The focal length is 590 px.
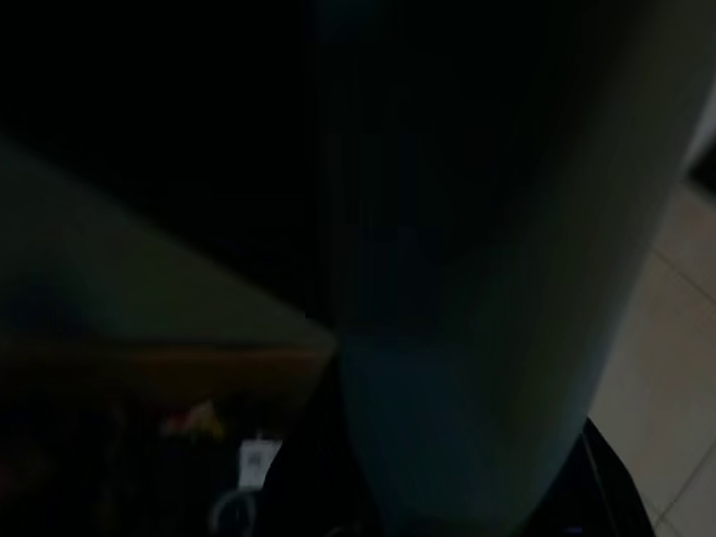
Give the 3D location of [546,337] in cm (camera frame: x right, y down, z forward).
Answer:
(2.1, 0.8, 6.3)

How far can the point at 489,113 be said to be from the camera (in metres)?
0.052

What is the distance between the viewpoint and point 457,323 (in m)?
0.063

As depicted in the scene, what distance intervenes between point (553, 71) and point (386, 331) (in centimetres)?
3.3

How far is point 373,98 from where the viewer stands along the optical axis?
0.185 ft

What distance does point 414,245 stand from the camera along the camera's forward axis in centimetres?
6.1

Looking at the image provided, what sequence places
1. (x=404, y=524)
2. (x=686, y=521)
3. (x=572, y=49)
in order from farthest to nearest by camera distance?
1. (x=686, y=521)
2. (x=404, y=524)
3. (x=572, y=49)

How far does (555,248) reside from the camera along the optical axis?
0.188ft

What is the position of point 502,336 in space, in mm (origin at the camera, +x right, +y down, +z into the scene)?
(16, 7, 63)

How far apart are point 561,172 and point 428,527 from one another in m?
0.044

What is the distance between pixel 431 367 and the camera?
0.219 feet

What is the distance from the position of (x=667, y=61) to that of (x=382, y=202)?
0.029m

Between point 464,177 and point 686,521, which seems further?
point 686,521

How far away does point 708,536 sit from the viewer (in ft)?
2.627

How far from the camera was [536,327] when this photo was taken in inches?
2.45

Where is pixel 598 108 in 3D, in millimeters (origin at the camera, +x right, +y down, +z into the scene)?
(21, -14, 51)

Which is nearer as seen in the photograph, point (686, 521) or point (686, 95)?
point (686, 95)

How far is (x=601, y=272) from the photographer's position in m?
0.061

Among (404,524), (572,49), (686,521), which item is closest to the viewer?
(572,49)

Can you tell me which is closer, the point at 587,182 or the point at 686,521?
the point at 587,182

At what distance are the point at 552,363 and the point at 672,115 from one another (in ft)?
0.094

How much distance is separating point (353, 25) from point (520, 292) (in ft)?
0.100
